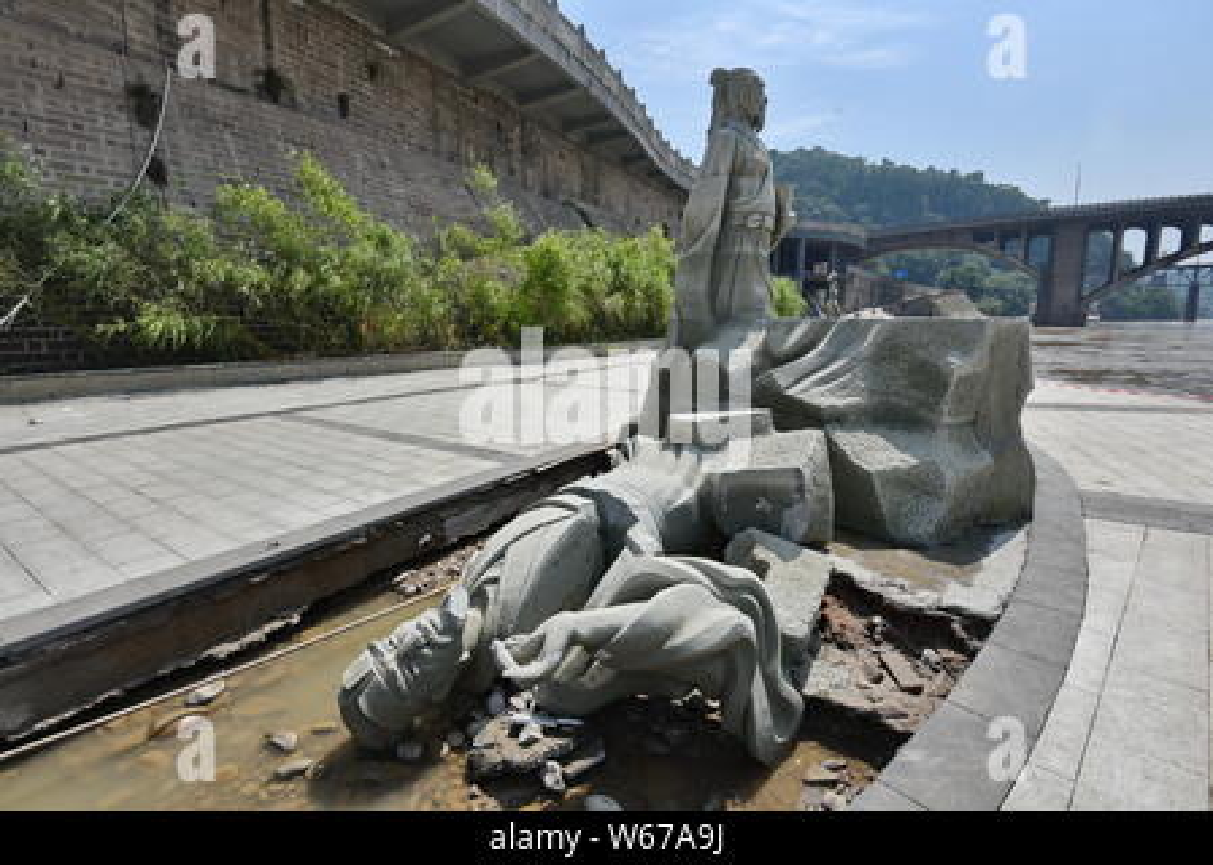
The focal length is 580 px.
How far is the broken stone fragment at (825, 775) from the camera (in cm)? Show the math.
Endpoints: (804, 775), (843, 775)
Actual span ~ 11.3 cm
Span in pixels = 843 - 804 = 39 px
Depth = focal length * actual span / span in pixels = 580 * 11.3 / 39 = 168.1 cm
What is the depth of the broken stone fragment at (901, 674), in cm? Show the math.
Endpoints: (886, 650), (918, 693)
Actual span ~ 18.6 cm
Span in pixels = sqrt((918 - 886)**2 + (693 - 650)**2) = 54 px
Depth = focal length * actual span / span in pixels = 580 * 18.6 / 54 = 199.8 cm
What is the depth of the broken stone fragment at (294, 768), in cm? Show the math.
Endpoints: (272, 772), (316, 764)
Actual span ~ 13.7 cm
Span in pixels = sqrt((316 - 272)**2 + (772 - 764)**2) = 45 px
Depth = focal length * actual span / span in pixels = 580 * 13.7 / 45 = 176.6 cm
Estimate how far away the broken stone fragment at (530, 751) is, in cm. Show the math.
Endpoints: (467, 752), (578, 734)
Actual span ~ 33.5 cm
Span in pixels = sqrt((578 - 467)**2 + (752 - 734)**2) = 112 px
Depth = focal length * actual span / span in pixels = 580 * 33.5 / 112 = 173.5 cm
